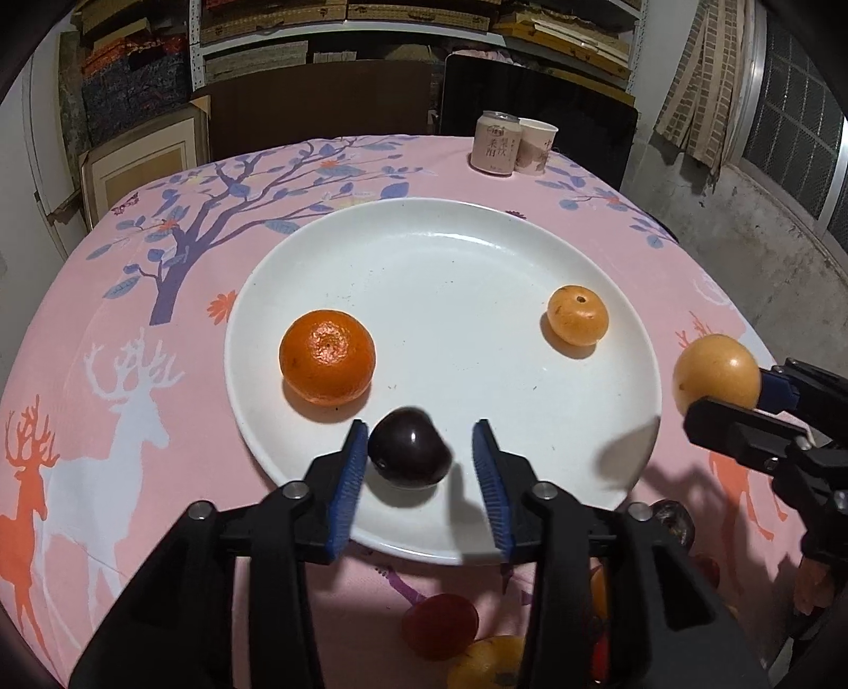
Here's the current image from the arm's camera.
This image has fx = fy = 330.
**Question:** check: width of the deep orange fruit at pixel (328, 357) < 10 cm? (Y/N)
**Answer:** Y

**Question:** What distance separates the dark purple fruit at pixel (407, 450) from the camera? Reply in plain English.
**Answer:** The camera is separated from the dark purple fruit at pixel (407, 450) by 11.0 cm.

